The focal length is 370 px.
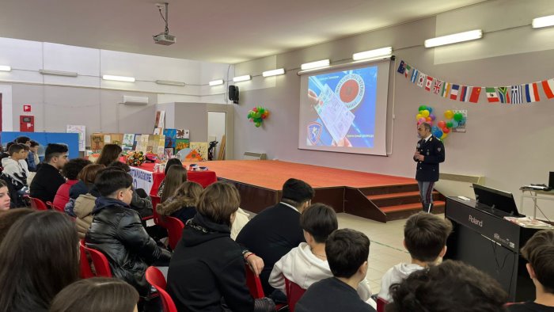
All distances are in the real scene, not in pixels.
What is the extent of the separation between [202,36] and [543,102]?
6.97m

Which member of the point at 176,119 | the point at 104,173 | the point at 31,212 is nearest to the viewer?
the point at 31,212

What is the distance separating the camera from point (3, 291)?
106cm

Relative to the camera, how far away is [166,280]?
1829 mm

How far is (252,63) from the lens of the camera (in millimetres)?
11984

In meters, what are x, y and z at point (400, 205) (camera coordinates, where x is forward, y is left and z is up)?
(6.34, -2.11, -0.85)

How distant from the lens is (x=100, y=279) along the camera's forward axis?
3.04 feet

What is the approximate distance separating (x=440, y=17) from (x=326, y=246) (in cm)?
673

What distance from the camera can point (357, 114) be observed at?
8406mm

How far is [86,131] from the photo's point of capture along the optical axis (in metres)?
12.9

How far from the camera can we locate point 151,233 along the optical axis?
349 centimetres

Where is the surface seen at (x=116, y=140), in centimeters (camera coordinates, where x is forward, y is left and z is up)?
(1264, 549, 53)

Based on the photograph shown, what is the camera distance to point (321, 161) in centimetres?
966

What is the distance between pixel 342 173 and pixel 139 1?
527 cm

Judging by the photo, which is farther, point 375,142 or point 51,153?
point 375,142

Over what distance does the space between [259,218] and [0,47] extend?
13149 millimetres

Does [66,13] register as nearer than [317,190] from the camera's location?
No

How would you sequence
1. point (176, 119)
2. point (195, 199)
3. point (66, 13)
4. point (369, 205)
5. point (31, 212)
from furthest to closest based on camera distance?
point (176, 119), point (66, 13), point (369, 205), point (195, 199), point (31, 212)

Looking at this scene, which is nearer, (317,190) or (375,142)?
(317,190)

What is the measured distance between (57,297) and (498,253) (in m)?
3.01

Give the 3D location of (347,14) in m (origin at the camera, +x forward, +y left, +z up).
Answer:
(7.07, -1.36, 2.71)

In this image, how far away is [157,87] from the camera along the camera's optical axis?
14.1m

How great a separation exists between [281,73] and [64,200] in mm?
8079
